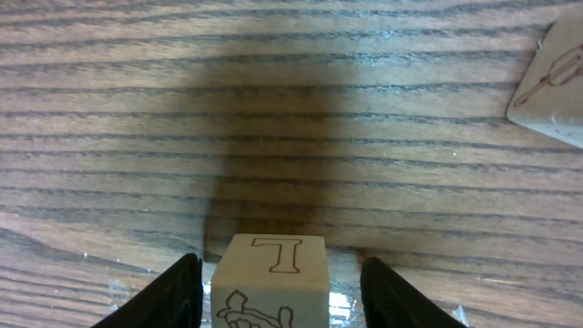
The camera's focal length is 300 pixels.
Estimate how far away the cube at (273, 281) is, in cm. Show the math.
Real span ≈ 2.9 cm
Opposite edges: (211, 281), (329, 281)
Span in pixels = 329 − 211 = 118 px
Distance from the camera = focal length × real span ÷ span in pixels = 300 × 2.9 ÷ 118 = 7.4 cm
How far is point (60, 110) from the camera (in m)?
0.096
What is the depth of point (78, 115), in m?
0.096
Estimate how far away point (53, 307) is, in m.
0.112
